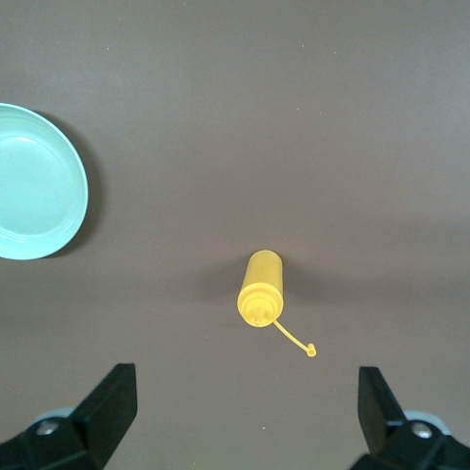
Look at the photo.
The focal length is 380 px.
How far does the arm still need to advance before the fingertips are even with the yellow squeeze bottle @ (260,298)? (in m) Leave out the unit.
0.211

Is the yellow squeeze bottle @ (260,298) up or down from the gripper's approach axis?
down

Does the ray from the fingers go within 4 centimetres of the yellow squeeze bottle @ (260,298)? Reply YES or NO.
YES

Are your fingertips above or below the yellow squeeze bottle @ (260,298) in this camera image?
below

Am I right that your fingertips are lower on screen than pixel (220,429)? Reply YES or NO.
NO

